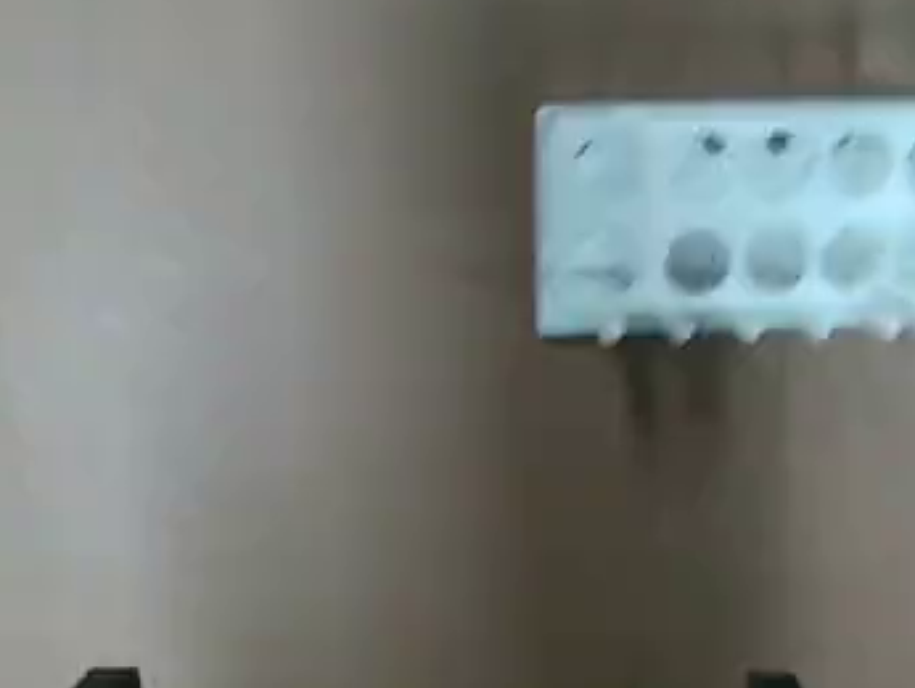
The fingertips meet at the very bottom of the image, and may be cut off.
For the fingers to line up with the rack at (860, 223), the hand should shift 13.2 cm to the right.
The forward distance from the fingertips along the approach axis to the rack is 22.3 cm.
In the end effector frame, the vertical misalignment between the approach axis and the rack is 7.0 cm up.
